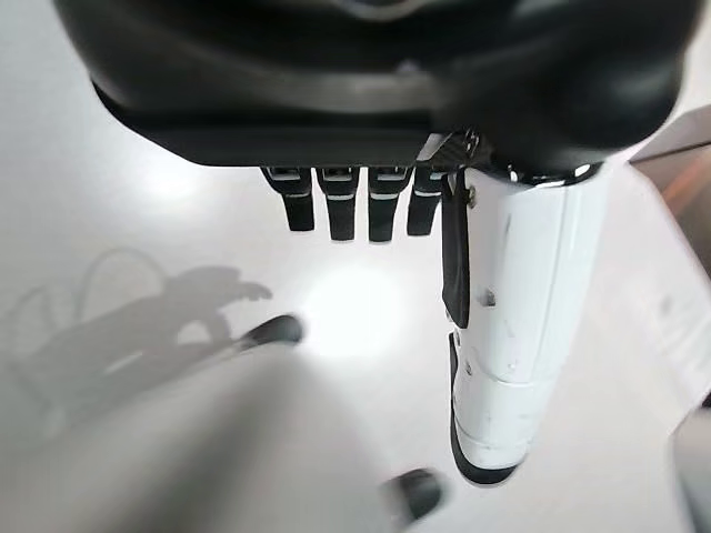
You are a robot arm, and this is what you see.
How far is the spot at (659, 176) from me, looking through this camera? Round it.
83 cm

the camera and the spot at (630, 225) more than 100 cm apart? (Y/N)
N

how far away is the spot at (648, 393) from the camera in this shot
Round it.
82 cm

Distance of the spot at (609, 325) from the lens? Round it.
78 cm

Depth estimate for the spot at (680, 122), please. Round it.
84 cm

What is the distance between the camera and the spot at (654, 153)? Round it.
82 cm

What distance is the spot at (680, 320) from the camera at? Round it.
84 cm

